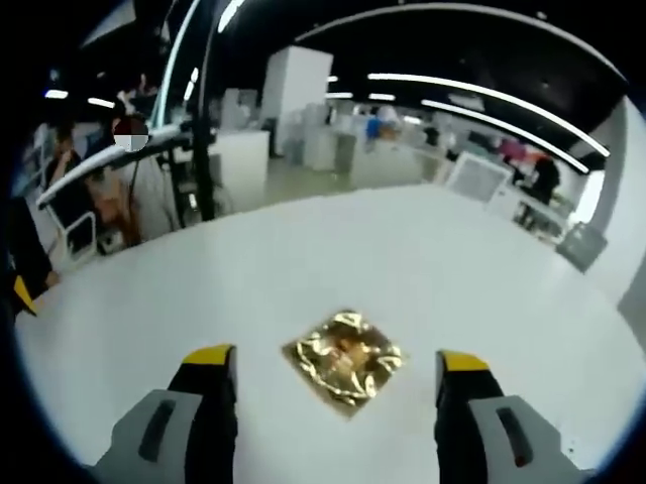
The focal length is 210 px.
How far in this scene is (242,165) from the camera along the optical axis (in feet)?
4.917

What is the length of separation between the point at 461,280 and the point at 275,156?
154.01 inches

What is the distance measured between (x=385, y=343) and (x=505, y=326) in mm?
140

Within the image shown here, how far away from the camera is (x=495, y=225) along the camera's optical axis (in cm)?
40.9

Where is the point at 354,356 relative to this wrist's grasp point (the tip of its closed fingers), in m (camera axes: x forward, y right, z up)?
(0.002, 0.002, -0.014)

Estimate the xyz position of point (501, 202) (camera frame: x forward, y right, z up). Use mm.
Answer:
(1357, 1378, 413)

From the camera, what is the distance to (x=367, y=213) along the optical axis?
332 mm

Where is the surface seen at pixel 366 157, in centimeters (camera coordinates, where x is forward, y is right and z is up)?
(220.1, 34.9, 104.3)

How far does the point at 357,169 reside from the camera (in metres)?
2.353

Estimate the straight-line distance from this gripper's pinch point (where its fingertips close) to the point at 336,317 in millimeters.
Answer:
33

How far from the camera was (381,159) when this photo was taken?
2101 mm

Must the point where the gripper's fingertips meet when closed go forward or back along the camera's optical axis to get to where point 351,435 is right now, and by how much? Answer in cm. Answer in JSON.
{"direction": "back", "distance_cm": 4.2}

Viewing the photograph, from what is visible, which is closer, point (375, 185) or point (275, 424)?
point (275, 424)

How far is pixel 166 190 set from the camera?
3.357 feet

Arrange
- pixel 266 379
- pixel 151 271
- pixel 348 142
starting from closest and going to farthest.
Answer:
pixel 266 379 → pixel 151 271 → pixel 348 142

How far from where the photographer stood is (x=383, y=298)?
0.182 m

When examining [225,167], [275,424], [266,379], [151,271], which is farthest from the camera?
[225,167]

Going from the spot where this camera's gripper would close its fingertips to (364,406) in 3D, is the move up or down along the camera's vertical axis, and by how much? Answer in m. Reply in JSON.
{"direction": "down", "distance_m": 0.037}

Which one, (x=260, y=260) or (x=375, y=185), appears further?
(x=375, y=185)

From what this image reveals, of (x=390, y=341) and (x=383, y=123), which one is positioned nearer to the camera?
(x=390, y=341)

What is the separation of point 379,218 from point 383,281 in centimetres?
14.8

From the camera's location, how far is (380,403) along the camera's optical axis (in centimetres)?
10.4

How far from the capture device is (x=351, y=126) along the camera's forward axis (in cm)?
240.2

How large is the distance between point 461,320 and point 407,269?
0.081m

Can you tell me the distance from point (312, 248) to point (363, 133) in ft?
7.924

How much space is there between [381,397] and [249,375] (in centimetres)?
8.2

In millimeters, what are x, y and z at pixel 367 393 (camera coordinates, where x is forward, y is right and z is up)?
(109, 20, -87)
